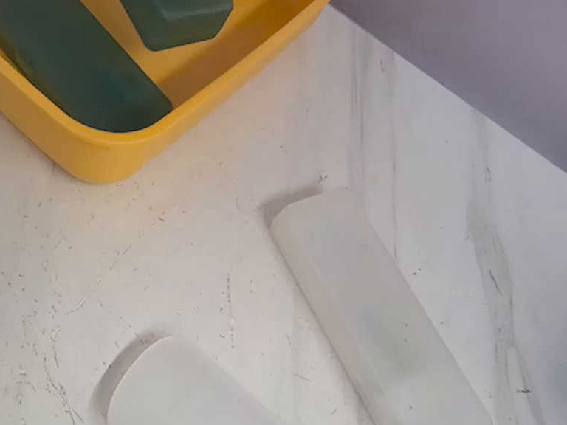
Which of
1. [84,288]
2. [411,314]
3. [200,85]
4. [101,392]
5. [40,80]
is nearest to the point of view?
[101,392]

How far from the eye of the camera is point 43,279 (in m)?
0.306

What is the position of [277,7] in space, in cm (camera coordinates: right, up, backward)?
(-1.4, 18.8, -54.2)

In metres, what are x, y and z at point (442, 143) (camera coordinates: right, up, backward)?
(0.144, 0.057, -0.552)

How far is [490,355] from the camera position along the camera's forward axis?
0.441 metres

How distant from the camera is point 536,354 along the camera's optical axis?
46.2 cm

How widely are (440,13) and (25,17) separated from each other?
44.0 cm

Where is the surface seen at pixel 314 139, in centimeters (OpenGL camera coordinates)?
(2.1, 5.8, -48.0)

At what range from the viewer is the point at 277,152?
1.491 ft

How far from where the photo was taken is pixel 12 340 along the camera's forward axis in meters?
0.277

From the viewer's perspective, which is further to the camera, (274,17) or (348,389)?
(274,17)

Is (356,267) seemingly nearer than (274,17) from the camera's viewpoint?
Yes

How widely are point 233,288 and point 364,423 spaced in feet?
0.422

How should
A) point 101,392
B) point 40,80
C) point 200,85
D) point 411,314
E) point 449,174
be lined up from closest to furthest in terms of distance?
point 101,392 < point 40,80 < point 411,314 < point 200,85 < point 449,174

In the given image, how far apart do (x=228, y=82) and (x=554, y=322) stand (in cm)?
34.2

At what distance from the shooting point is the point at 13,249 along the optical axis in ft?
1.008

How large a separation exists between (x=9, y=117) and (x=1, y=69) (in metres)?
0.059

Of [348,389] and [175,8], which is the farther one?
[348,389]

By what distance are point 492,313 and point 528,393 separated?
0.211 feet

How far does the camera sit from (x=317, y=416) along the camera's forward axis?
34.7 centimetres

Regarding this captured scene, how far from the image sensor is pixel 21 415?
0.847 ft

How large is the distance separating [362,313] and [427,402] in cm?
7.0

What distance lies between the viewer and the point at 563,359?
1.549 feet
